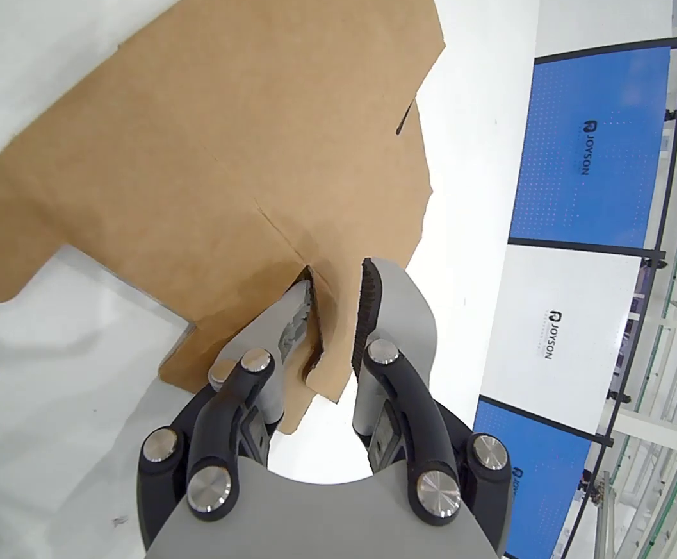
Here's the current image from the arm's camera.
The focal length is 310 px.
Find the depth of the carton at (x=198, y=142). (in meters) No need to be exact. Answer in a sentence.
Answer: I'd estimate 0.1 m.
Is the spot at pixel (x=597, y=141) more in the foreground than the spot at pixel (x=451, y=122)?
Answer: No
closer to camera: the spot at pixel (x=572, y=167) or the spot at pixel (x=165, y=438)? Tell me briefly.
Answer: The spot at pixel (x=165, y=438), I think.
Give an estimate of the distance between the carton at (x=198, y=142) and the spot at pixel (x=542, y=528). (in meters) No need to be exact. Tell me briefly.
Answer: Roughly 3.8 m in a straight line.
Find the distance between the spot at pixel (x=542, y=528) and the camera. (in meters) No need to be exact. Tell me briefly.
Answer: About 2.5 m from the camera.
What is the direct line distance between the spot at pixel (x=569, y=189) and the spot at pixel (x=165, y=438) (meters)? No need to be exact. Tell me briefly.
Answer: Roughly 2.9 m.
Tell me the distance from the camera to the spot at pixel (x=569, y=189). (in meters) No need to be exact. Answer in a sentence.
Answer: The spot at pixel (x=569, y=189) sits about 2.3 m away.
